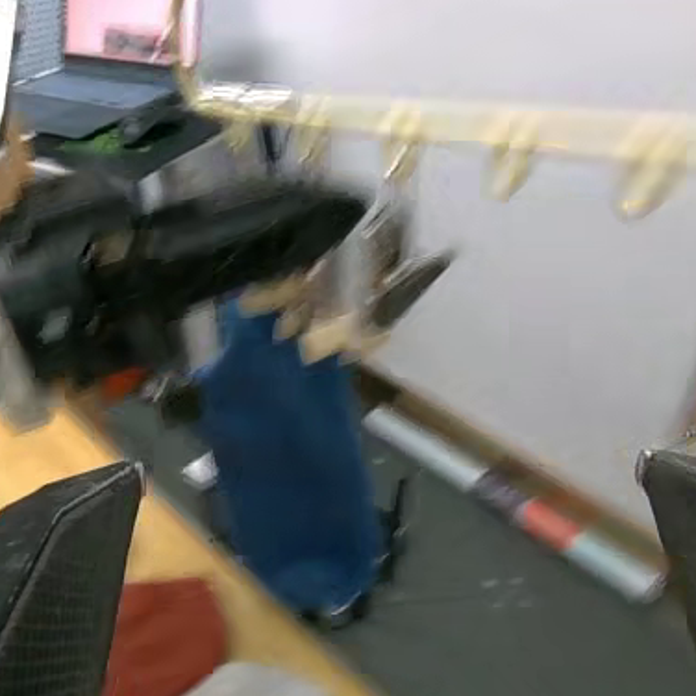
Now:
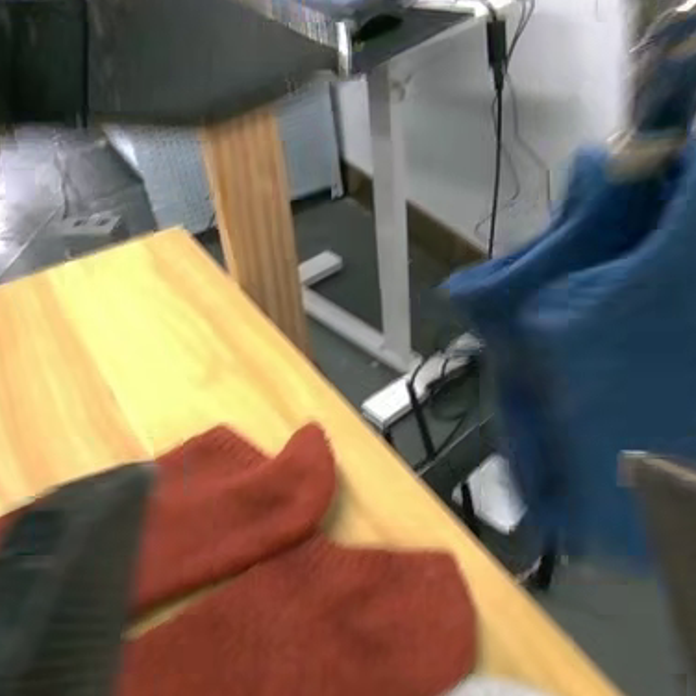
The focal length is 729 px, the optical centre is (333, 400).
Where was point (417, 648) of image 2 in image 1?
[183, 654]
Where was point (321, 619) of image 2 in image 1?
hidden
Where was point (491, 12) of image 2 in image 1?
[260, 116]
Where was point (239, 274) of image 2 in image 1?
hidden
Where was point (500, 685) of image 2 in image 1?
[248, 671]
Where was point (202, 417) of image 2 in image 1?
[2, 497]
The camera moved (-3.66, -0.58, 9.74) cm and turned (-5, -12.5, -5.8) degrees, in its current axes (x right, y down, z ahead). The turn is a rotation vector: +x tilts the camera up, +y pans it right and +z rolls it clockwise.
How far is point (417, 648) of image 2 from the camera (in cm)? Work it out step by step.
Same point in image 1: (183, 654)
Lens distortion: small
Corrected for the turn = (183, 654) rotated by (5, 12.5, 5.8) degrees = (325, 572)
Parallax in x = 325 - 417 = -92 px
Pixels from centre = 325 - 333 = -8 px
Depth = (focal length * move right - pixels from centre * move ahead) / parallax = (729 * (-3.66) - (-8) * 9.74) / (-92) = (-2668.14 - (-77.92)) / (-92) = -2590.22 / (-92) = 28.2 cm
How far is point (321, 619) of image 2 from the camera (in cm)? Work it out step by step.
Same point in image 1: hidden, so can't triangulate
Depth by eye ≈ 29.0 cm
